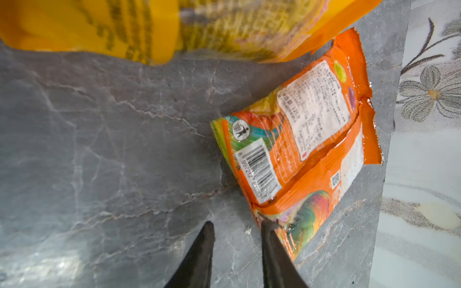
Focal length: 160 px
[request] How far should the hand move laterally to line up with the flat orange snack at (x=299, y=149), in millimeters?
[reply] Right by 42 millimeters.
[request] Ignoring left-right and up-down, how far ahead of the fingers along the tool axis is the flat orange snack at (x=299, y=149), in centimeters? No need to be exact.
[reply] 3 centimeters.
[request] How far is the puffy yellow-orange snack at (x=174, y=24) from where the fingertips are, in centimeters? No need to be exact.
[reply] 9 centimeters.
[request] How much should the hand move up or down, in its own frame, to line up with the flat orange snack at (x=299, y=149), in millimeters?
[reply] Up by 33 millimeters.
